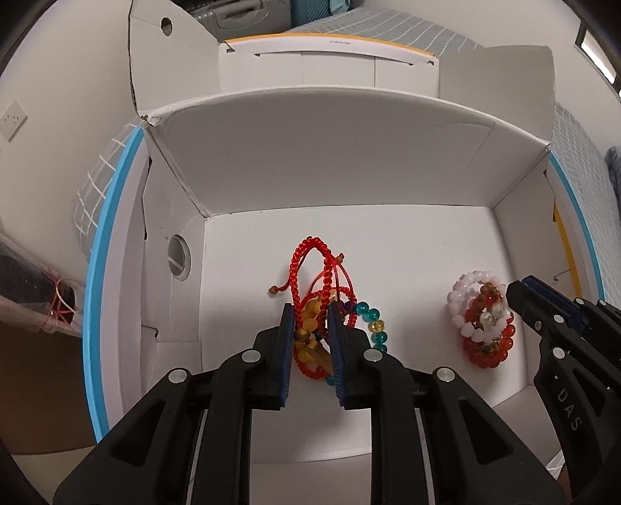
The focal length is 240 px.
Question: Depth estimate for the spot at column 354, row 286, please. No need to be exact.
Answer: 19 cm

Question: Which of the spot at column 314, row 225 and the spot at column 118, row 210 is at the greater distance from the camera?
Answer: The spot at column 314, row 225

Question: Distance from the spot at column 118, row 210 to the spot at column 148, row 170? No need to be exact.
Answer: 4 cm

